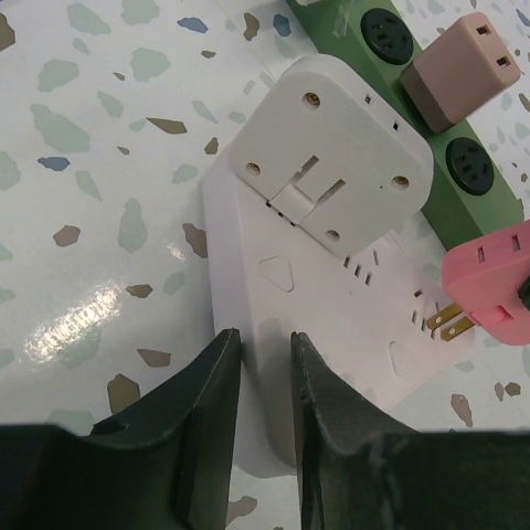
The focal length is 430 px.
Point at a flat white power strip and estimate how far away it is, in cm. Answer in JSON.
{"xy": [337, 321], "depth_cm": 16.9}
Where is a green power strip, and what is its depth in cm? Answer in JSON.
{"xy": [469, 182], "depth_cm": 24.4}
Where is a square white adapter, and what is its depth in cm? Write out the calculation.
Pixel: (328, 166)
Edge pixels: (265, 97), (403, 219)
Apparent size = √((403 − 265)² + (219 − 97)²) = 184 px
Real size ≈ 6.3 cm
Depth = focal length × real size ÷ apparent size = 430 × 6.3 ÷ 184 = 14.7 cm
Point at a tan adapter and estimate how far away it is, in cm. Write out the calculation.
Pixel: (466, 72)
Edge pixels: (435, 41), (481, 105)
Apparent size = √((481 − 435)² + (105 − 41)²) = 79 px
Real size ≈ 3.9 cm
Depth = focal length × real size ÷ apparent size = 430 × 3.9 ÷ 79 = 21.2 cm
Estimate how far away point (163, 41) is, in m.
0.215
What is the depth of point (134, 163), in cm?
19.1
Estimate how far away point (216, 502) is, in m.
0.099
